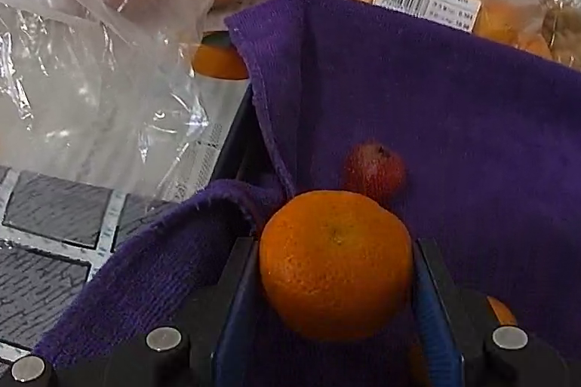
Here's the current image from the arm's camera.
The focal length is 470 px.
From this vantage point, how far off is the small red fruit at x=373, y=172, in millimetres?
164 mm
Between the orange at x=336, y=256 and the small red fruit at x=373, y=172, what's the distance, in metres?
0.066 m
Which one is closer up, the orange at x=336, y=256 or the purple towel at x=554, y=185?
The orange
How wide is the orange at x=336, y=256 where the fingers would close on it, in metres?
0.036 m
